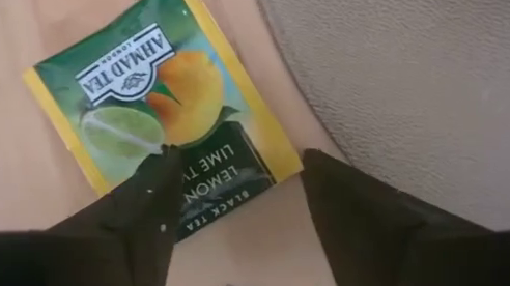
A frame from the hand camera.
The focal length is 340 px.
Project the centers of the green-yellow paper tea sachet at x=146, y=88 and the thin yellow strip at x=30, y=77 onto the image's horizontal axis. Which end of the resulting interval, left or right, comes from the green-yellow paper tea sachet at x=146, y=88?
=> right
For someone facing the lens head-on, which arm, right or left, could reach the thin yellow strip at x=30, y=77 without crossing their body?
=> right
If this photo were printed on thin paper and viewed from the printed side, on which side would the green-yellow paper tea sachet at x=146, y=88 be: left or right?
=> left
